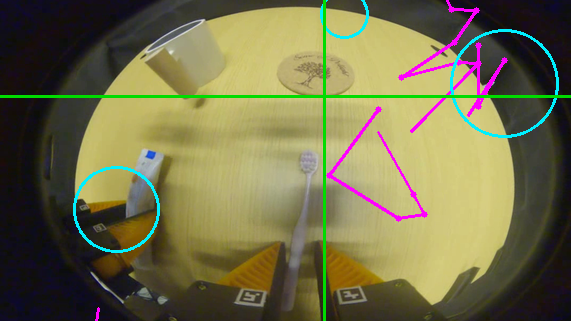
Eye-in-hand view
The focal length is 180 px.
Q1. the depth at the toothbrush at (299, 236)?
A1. 0.129 metres.

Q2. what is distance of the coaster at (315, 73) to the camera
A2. 0.178 metres.

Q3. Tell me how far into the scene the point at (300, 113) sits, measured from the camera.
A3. 0.165 metres.

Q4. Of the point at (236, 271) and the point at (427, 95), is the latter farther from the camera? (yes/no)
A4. Yes.

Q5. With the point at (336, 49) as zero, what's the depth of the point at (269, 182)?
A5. -0.047 metres.

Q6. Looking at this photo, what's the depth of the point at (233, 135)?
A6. 0.164 metres.

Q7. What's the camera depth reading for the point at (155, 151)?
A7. 0.169 metres.

